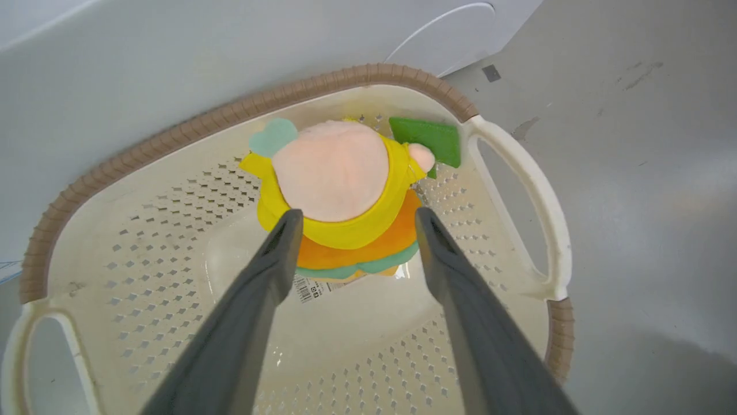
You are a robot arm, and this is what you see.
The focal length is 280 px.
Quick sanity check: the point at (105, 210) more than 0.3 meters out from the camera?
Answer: nope
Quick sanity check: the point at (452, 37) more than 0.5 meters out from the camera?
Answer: nope
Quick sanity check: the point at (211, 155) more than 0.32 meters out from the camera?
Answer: nope
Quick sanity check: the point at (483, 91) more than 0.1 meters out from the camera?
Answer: yep
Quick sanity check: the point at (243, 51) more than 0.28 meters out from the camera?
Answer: nope
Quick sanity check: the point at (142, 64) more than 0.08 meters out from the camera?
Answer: yep
